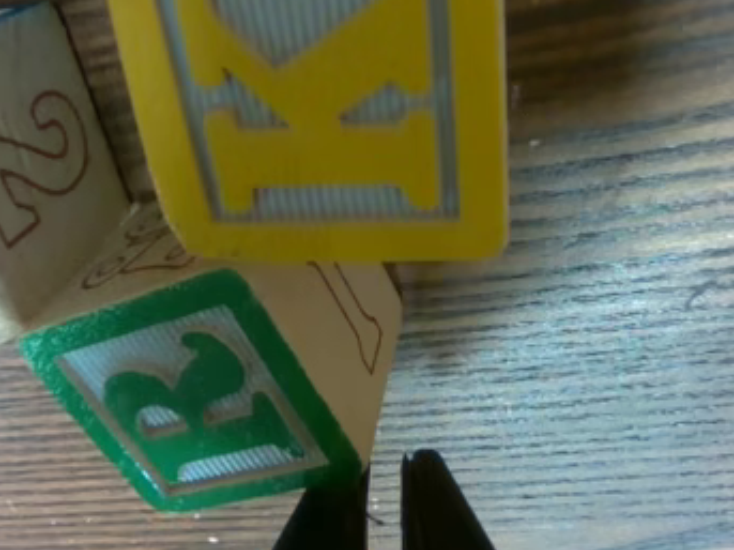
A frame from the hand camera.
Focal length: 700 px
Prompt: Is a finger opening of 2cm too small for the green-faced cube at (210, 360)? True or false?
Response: True.

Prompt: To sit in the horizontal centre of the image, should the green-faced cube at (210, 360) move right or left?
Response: Right.

